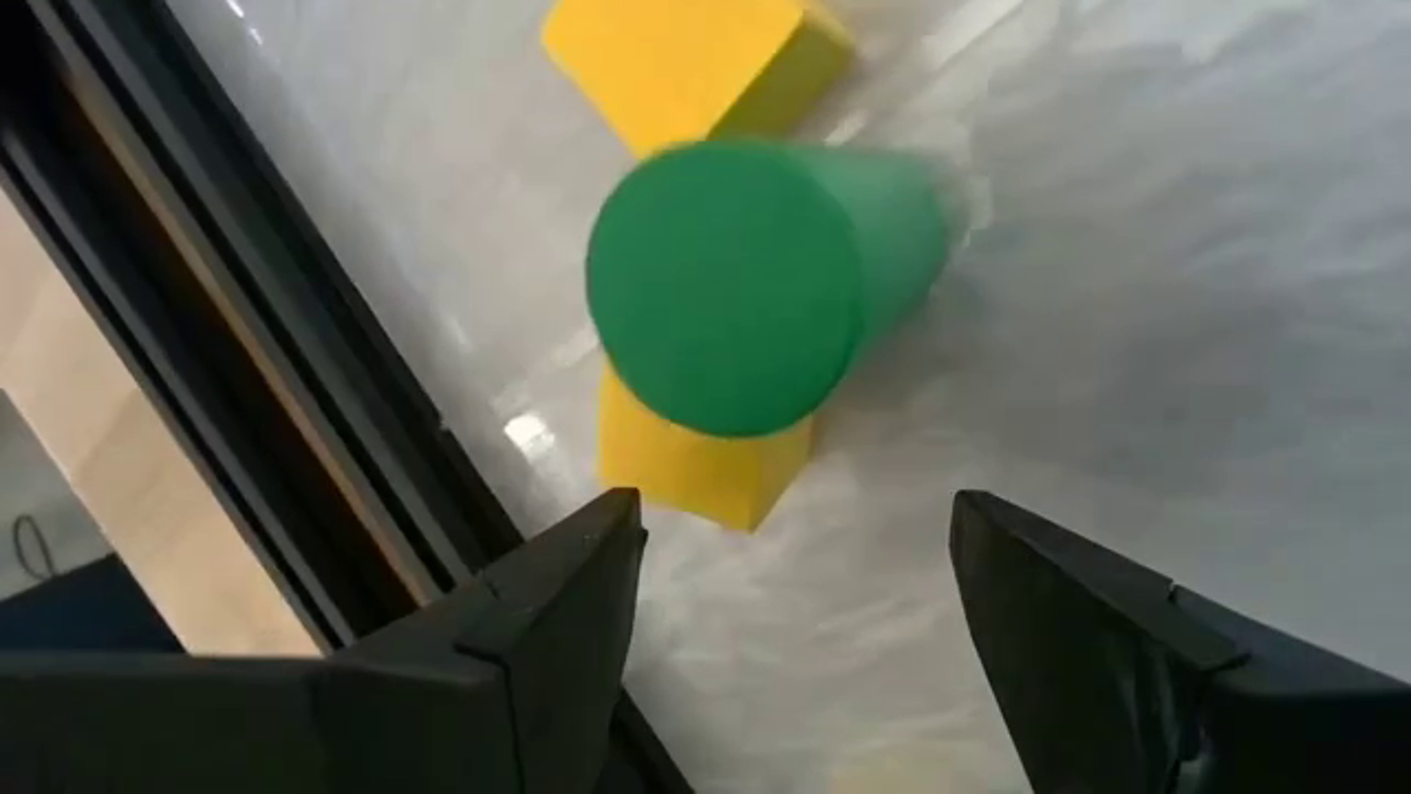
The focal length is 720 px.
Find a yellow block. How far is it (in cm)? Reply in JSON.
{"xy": [697, 69], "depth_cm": 9.5}
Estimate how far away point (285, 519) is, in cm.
19.1
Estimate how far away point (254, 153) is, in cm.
16.7
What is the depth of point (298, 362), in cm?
17.0
